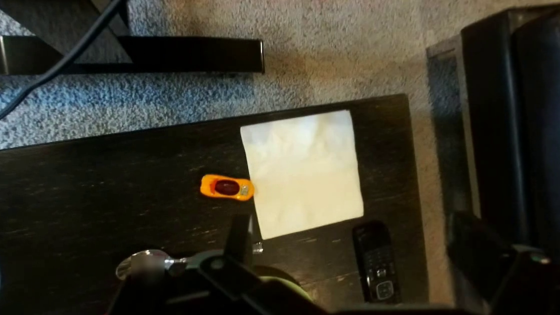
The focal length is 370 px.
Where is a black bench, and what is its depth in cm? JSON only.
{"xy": [110, 190], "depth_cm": 48.2}
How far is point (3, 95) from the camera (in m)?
0.801
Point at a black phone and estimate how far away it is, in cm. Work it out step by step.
Pixel: (378, 263)
Edge pixels: (358, 266), (394, 260)
Apparent span = √((394 - 358)² + (266 - 260)²) = 36 px
Actual span ≈ 5.7 cm
Distance from the camera = focal length × actual span / apparent span = 370 × 5.7 / 36 = 58.6 cm
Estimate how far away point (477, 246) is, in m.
0.137
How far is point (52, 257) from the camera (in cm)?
47.4
